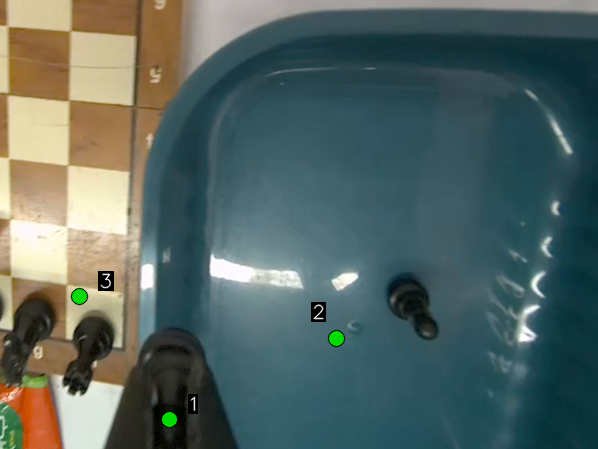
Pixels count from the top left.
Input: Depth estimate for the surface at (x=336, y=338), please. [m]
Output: 0.222 m.
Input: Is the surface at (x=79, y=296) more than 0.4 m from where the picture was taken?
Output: No.
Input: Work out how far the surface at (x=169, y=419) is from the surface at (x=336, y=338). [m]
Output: 0.139 m.
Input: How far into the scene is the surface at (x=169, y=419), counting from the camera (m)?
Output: 0.088 m.
